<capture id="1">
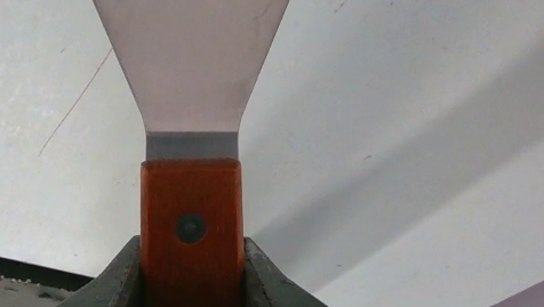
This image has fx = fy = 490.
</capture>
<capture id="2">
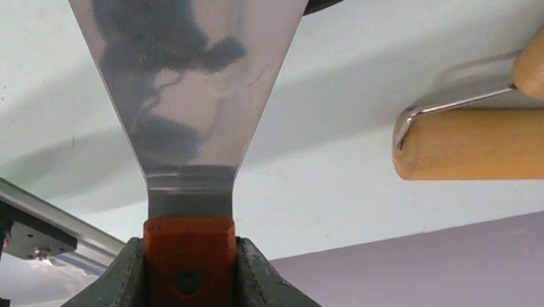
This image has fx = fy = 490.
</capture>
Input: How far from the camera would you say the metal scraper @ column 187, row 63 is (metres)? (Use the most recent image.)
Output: 0.097 m.
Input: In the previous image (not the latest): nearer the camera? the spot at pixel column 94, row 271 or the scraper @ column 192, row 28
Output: The scraper @ column 192, row 28.
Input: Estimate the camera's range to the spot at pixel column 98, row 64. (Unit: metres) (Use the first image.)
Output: 0.198 m.
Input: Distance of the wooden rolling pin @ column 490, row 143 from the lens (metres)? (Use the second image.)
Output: 0.290 m.
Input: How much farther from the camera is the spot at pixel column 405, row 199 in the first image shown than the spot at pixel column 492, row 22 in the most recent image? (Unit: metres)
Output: 0.071 m.
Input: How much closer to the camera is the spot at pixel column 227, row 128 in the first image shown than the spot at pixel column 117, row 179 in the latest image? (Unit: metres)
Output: 0.228 m.
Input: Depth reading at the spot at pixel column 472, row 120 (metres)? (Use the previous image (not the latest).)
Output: 0.278 m.
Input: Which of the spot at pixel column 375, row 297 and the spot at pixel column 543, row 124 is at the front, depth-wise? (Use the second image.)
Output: The spot at pixel column 543, row 124.
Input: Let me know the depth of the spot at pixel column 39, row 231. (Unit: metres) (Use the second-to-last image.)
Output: 0.265 m.
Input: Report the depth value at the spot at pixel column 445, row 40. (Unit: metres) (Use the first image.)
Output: 0.234 m.
